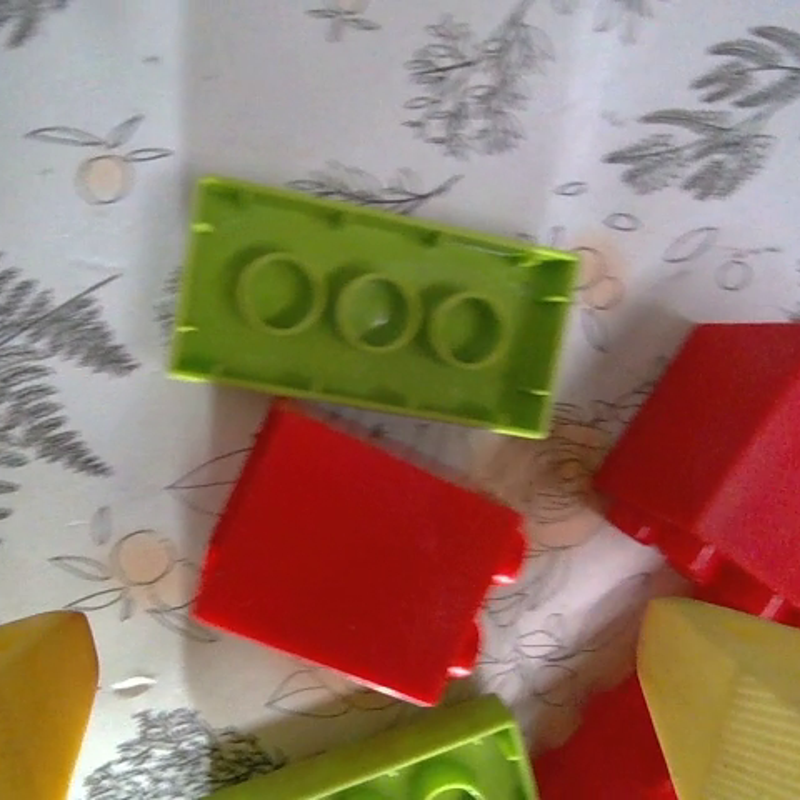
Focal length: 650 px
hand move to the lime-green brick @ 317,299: left 0.8 centimeters, up 4.1 centimeters, forward 3.1 centimeters
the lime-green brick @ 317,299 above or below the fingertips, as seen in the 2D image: above
